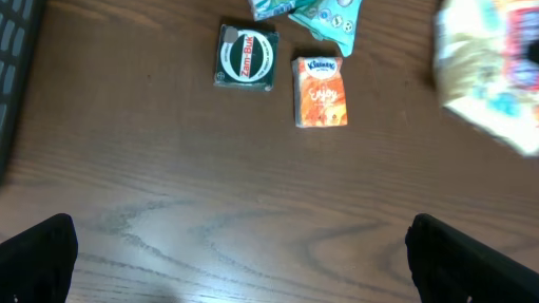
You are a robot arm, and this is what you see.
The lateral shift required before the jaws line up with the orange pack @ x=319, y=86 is 8.3 cm right.
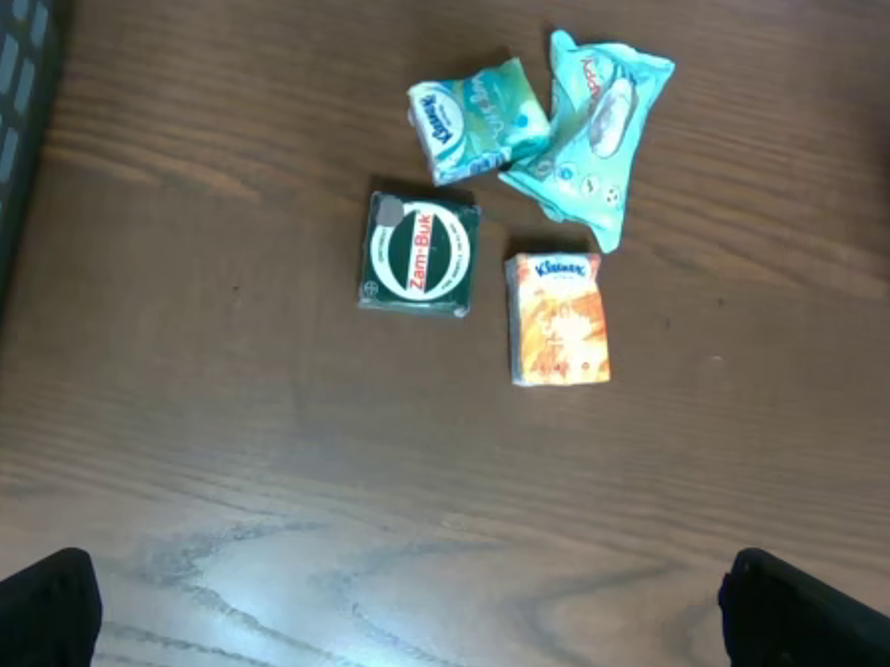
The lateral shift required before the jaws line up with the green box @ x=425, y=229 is 1.1 cm right.
